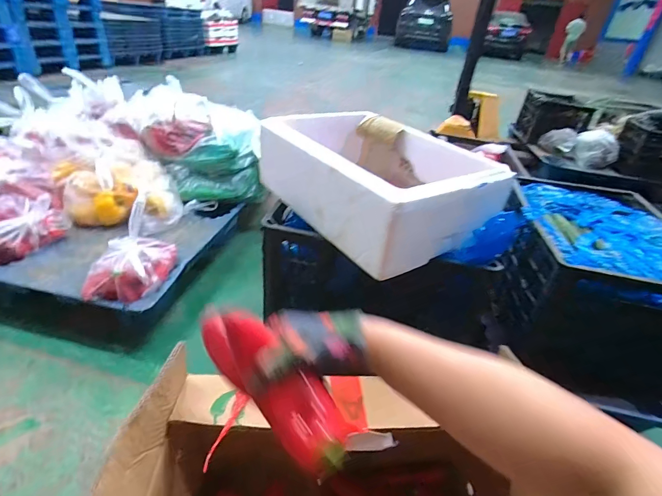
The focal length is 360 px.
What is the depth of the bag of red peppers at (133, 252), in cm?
92.4
